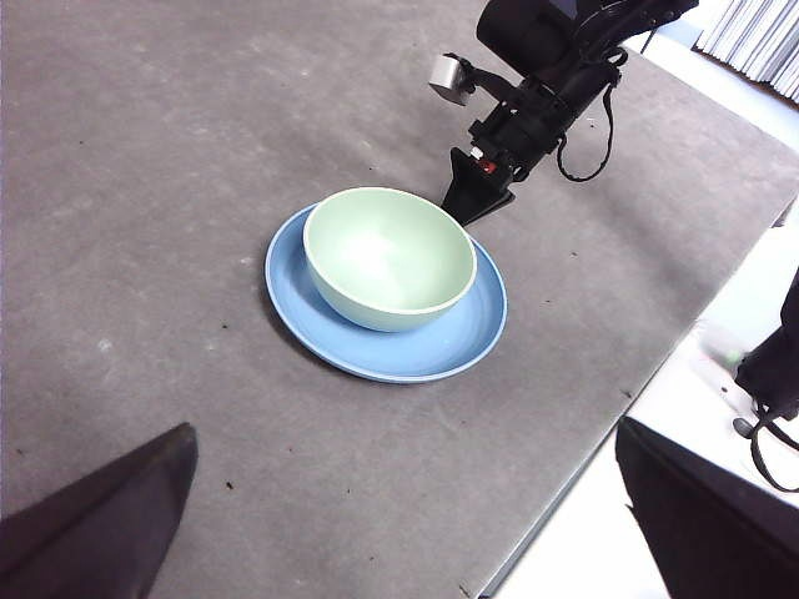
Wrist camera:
The side offset from the fingertips to the plate at x=376, y=356 works out to 26 millimetres left.
In camera coordinates, the bowl at x=388, y=250 has a depth of 499 millimetres.
For alignment with the bowl at x=388, y=250, the direction of travel is left.
The approach-axis offset between the TCP and the plate at x=376, y=356 is 286 millimetres.
